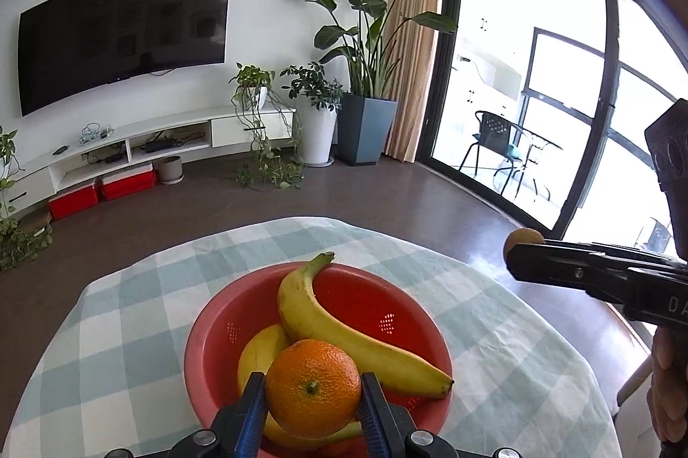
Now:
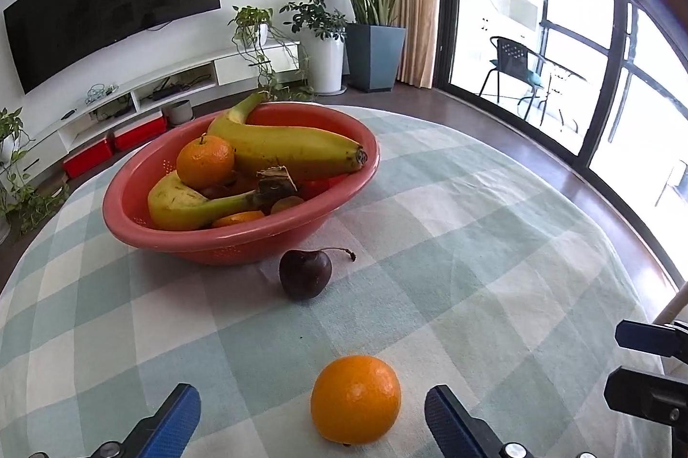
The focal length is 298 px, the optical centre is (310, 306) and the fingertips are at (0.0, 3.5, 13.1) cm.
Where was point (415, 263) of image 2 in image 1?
[460, 441]
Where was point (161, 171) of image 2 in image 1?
[226, 339]
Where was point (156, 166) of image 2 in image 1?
[221, 330]
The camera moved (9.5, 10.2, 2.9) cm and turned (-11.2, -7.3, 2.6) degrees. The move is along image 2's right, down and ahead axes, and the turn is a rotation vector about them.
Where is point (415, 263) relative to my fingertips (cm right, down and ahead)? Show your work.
In image 1: (460, 441)
Lens distortion: too large to triangulate
Depth ~ 19.6 cm
Right of the camera ~ 7.2 cm
Down from the camera ~ -3.0 cm
From the fingertips = (right, down, depth) - fingertips = (7.2, -3.0, 19.6) - (0.0, 3.5, 13.1) = (7.2, -6.5, 6.5) cm
Would closing now pinch that exact spot? no
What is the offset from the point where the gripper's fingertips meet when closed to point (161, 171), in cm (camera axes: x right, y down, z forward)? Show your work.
In image 1: (226, 339)
Lens distortion: too large to triangulate
Depth ~ 22.3 cm
Right of the camera ~ -13.3 cm
Down from the camera ~ -12.0 cm
From the fingertips = (right, down, depth) - fingertips = (-13.3, -12.0, 22.3) - (0.0, 3.5, 13.1) = (-13.3, -15.5, 9.2) cm
Would closing now pinch that exact spot? no
